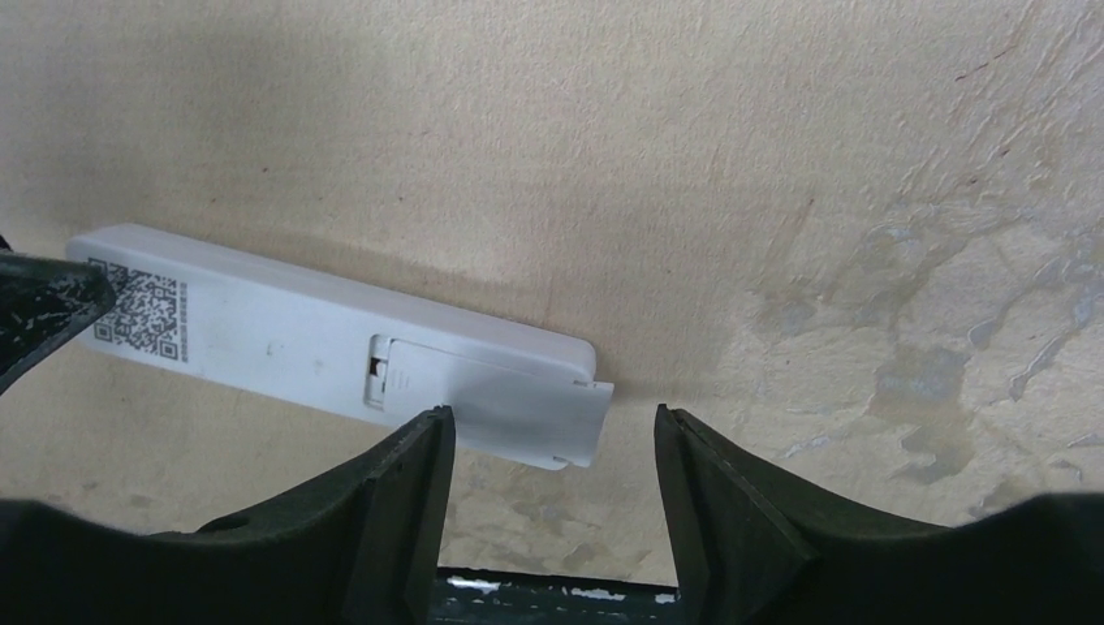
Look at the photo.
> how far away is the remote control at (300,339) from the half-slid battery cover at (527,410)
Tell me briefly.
Approximately 6.6 centimetres.
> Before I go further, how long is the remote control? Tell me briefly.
Around 13.9 centimetres, longest side.
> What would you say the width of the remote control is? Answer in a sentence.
I'd estimate 3.8 centimetres.
